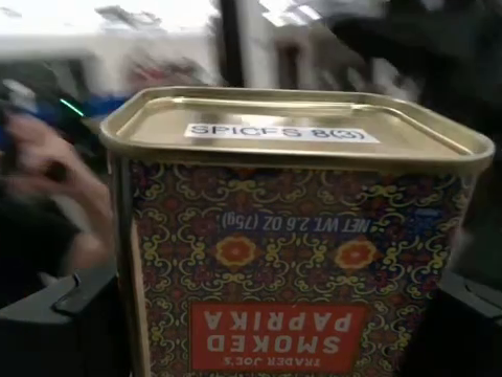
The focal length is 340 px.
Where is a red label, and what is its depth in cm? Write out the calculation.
Position in the image: (256, 336)
Endpoints: (190, 336), (358, 338)
Size in the image = sqrt((358 - 190)^2 + (338 - 336)^2) = 168 px
Physical size ≈ 3.6 cm
Distance from the camera = focal length * physical size / size in the image = 340 * 3.6 / 168 = 7.3 cm
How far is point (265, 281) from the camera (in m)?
0.065
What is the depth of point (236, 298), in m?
0.067
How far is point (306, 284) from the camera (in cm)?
6.6
